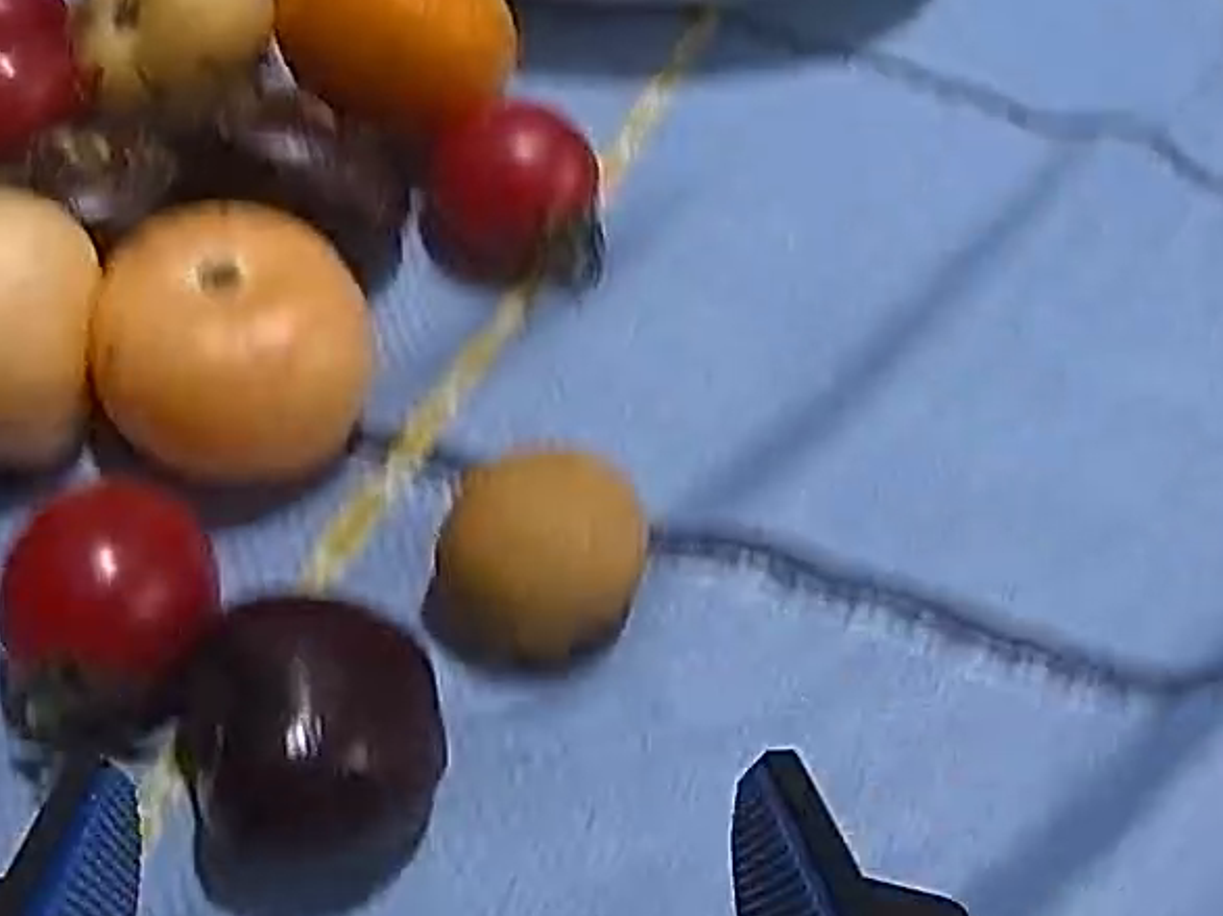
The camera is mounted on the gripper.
(1) Grasp planning: width of the small tan fruit @ [543, 533]? (Unit: m) Round it. Tell me briefly.
Solution: roughly 0.03 m
